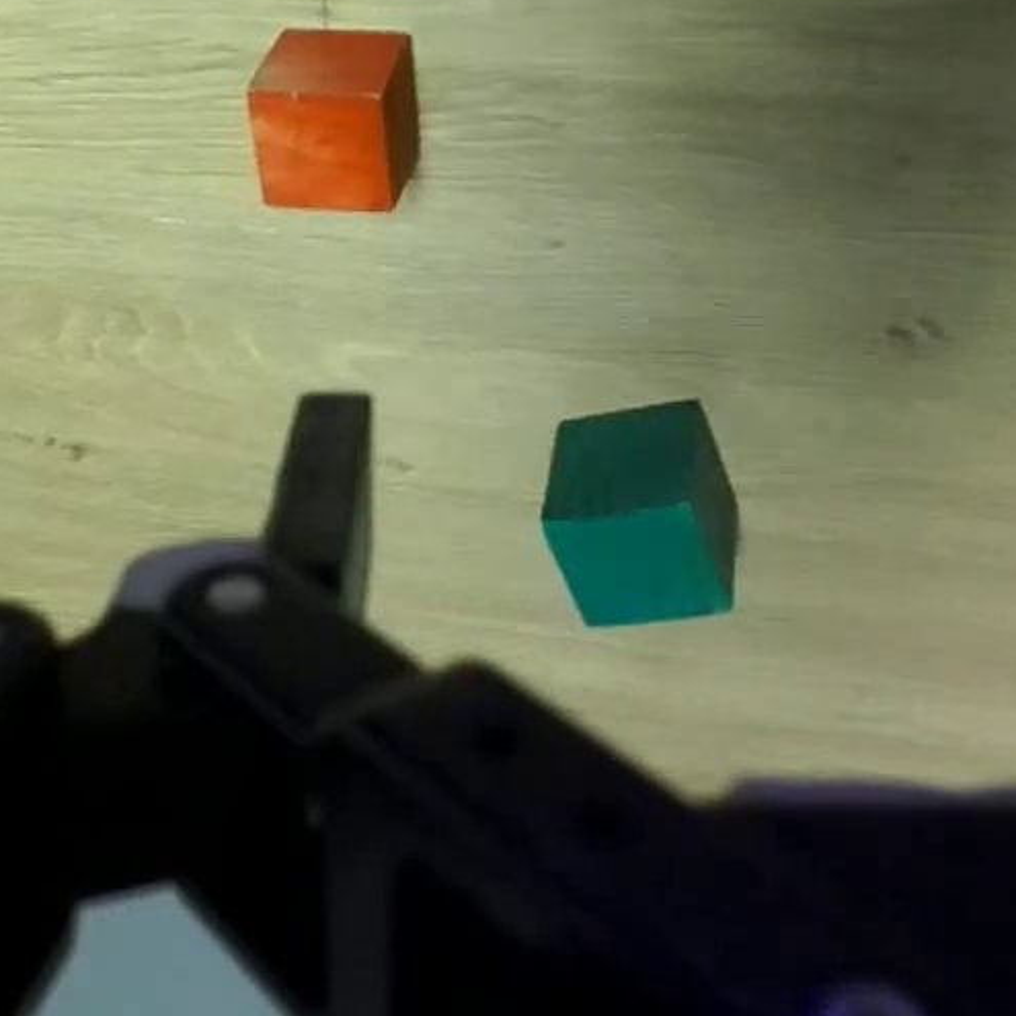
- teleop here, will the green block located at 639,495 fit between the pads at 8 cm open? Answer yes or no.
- yes
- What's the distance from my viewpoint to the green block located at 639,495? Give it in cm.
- 47.1 cm
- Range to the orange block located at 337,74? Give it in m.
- 0.421 m
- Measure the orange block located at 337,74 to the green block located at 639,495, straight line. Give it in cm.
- 16.1 cm
